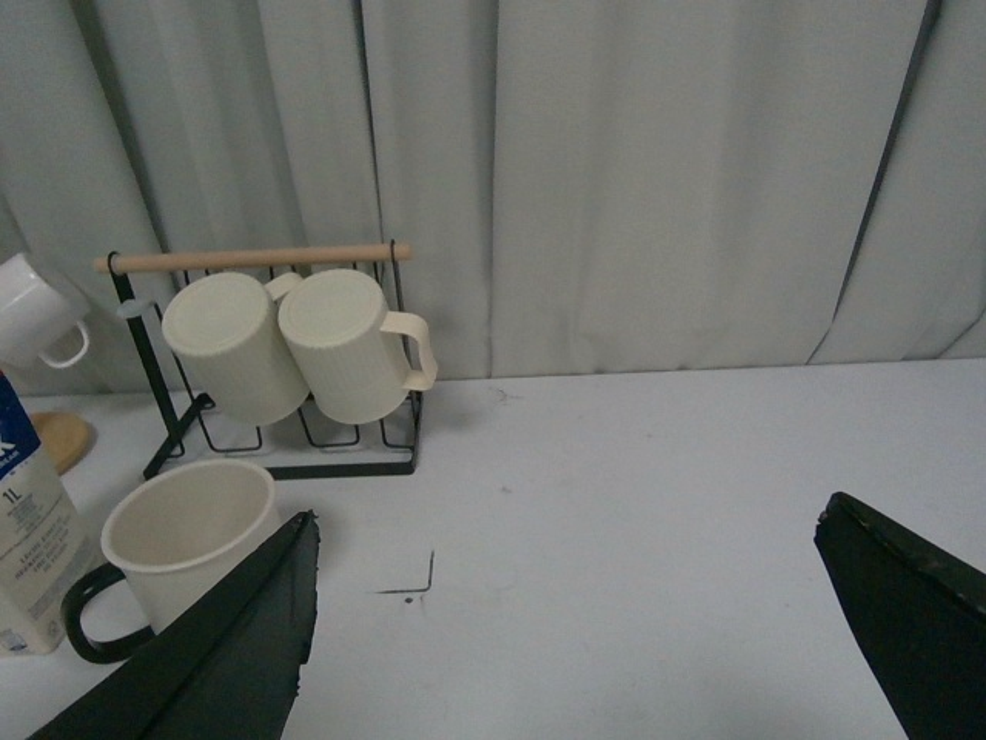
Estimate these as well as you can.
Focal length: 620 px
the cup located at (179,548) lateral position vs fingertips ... Left: 8.4 in.
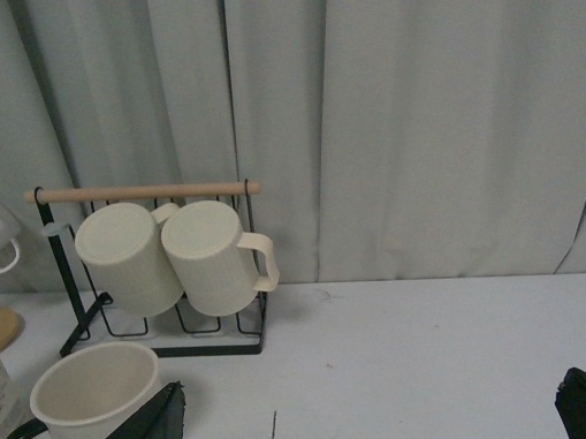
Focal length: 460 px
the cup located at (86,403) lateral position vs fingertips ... Left: 8.3 in.
